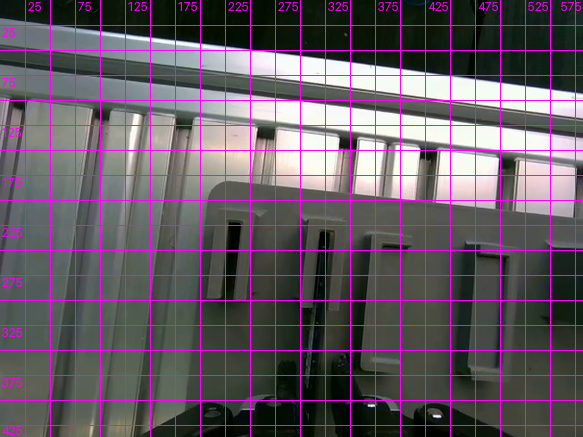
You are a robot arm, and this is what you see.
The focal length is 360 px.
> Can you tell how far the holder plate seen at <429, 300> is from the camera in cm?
16.4 centimetres
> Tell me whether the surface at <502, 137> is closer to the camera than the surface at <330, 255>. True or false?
False
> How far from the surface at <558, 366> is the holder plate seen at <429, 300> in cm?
6.8 centimetres
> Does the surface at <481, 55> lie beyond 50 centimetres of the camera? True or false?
True
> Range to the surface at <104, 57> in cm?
17.0 centimetres
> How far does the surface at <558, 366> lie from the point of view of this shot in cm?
16.5 centimetres
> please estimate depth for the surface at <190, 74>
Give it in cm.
17.2 centimetres
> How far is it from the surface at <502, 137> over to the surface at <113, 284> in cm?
20.0 centimetres
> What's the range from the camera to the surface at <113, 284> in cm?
16.6 centimetres
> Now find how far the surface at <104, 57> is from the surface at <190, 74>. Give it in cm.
4.1 centimetres
